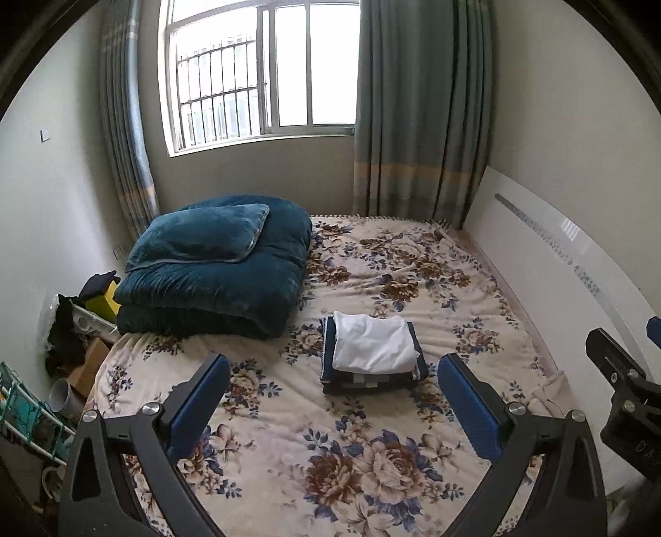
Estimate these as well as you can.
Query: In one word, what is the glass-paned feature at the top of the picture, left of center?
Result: Window
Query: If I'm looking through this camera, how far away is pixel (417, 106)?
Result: around 134.6 centimetres
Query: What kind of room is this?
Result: A bedroom.
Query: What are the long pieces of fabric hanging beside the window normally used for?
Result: They are used to block light and give privacy.
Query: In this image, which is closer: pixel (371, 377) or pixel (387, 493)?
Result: pixel (387, 493)
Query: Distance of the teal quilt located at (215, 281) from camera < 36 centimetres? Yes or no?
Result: no
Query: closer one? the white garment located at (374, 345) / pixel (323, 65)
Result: the white garment located at (374, 345)
